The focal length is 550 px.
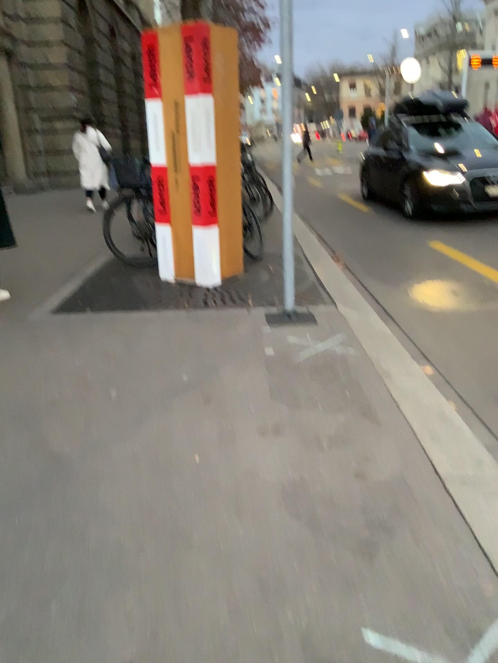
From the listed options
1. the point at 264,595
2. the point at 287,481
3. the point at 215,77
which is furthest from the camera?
the point at 215,77

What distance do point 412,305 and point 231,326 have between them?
1.52 meters

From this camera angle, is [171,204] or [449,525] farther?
[171,204]

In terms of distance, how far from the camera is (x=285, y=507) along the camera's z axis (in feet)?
6.04

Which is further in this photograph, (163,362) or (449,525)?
(163,362)

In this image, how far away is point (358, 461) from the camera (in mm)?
2100

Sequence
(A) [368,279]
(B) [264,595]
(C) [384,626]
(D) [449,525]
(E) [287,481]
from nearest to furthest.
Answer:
1. (C) [384,626]
2. (B) [264,595]
3. (D) [449,525]
4. (E) [287,481]
5. (A) [368,279]

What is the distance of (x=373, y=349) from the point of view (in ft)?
10.7

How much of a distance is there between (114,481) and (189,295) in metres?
2.60

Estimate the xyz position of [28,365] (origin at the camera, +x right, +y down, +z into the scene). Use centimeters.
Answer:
(-124, 23, 311)

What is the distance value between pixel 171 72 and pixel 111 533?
3.65m

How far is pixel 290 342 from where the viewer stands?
3.36 m

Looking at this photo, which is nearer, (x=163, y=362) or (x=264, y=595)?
(x=264, y=595)

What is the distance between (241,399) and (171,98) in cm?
279

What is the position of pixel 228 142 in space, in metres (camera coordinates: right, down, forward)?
(-0.16, -1.51, 4.57)

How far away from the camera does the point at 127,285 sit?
479 cm

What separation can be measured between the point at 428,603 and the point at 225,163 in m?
3.84

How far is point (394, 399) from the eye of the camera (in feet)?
8.50

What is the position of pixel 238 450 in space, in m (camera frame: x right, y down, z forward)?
(-0.04, 0.50, 2.18)

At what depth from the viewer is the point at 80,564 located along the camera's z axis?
5.27 ft

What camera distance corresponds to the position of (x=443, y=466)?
207cm

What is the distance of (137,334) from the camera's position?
3.56m

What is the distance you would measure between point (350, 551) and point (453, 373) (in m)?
1.72
